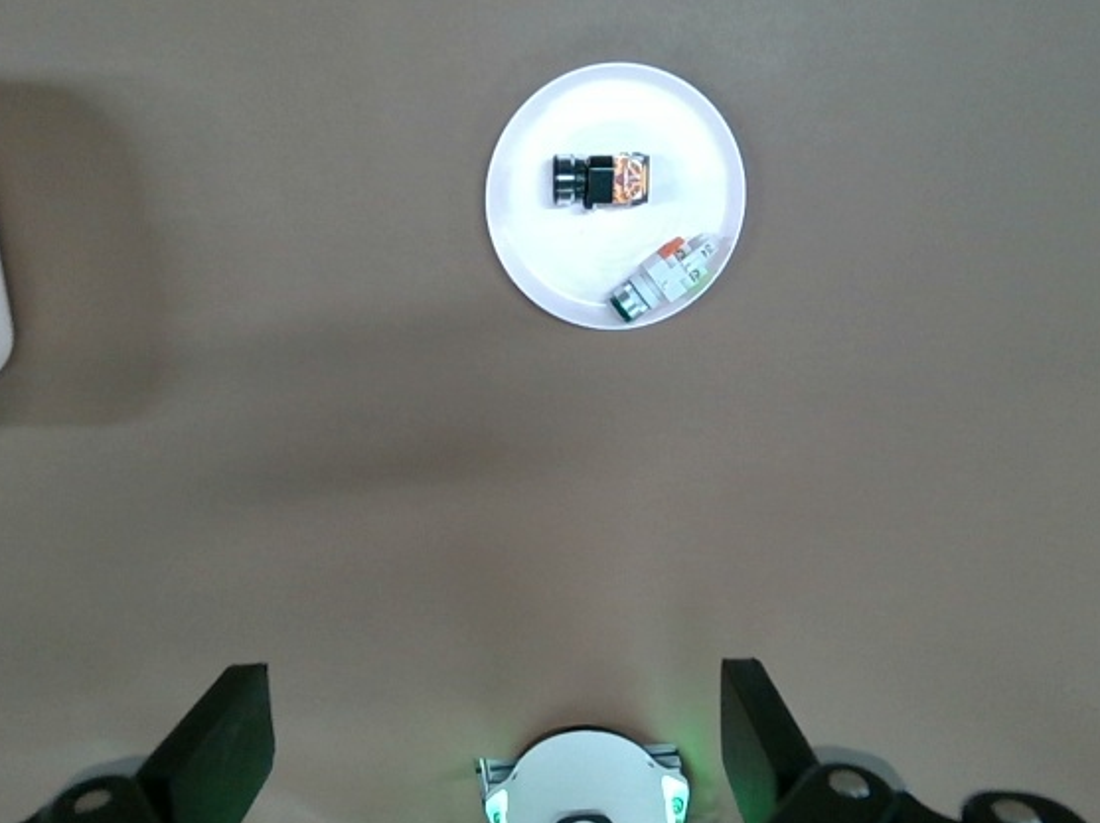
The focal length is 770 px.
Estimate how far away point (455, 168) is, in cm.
55.2
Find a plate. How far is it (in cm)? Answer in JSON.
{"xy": [565, 255], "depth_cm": 56.6}
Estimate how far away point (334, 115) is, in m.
0.542
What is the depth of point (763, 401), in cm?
60.1
